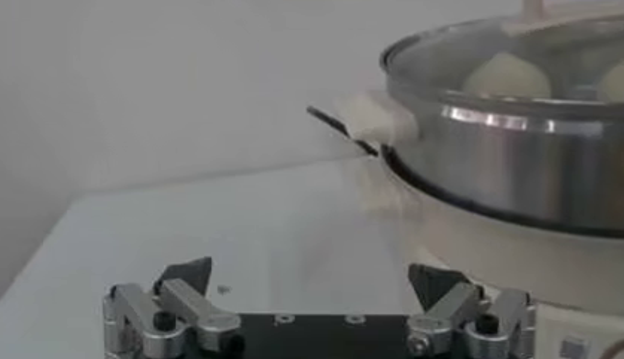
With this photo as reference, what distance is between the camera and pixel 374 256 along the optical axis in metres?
0.531

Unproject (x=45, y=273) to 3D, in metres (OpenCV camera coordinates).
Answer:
(-0.310, 0.109, 0.556)

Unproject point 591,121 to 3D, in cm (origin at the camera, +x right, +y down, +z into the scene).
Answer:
(13.9, -2.9, 24.8)

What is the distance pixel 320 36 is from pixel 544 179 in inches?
18.39

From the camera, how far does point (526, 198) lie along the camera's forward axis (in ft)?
0.927

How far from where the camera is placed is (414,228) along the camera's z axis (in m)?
0.373

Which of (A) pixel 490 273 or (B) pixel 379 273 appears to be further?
(B) pixel 379 273

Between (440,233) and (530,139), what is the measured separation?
4.06 inches

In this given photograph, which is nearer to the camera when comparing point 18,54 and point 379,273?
point 379,273

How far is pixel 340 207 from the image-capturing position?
0.631 meters

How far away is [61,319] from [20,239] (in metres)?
0.374

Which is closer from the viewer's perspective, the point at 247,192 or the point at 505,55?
the point at 505,55

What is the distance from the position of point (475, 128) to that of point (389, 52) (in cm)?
14.3

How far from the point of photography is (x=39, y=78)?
0.669m

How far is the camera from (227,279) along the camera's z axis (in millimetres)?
520

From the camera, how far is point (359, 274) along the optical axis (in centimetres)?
50.8

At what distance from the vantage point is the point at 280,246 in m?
0.565
